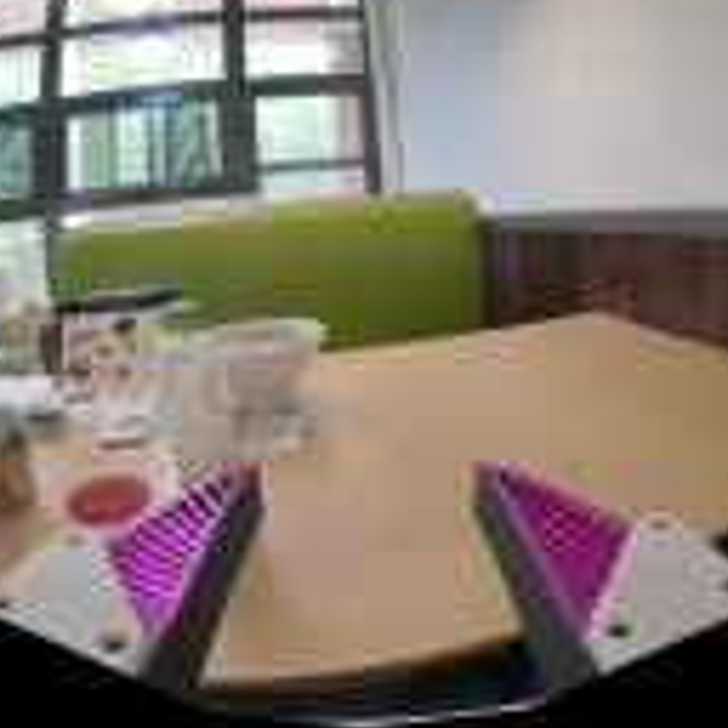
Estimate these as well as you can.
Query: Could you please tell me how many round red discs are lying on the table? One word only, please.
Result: One
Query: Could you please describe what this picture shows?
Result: A two-fingered gripper with purple ribbed insides reaches over a light wooden table holding a white bowl, a red disc and various other items, with a green seat and windows behind.
Query: How far would I have to move to get from point (48,349) to the light wooden table at (469,440) in a straight line? Answer in centimeters. Answer in a sentence.
Result: I'd say 302 cm.
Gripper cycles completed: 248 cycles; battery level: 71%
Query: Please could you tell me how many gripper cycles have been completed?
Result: The gripper has completed 248 cycles.
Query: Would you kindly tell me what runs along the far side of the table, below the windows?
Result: It is a green bench seat with a high padded back.
Query: Distance between the spot at (264,366) and point (71,156) please
Answer in centimeters. Tell me briefly.
Result: About 308 cm, straight-line.
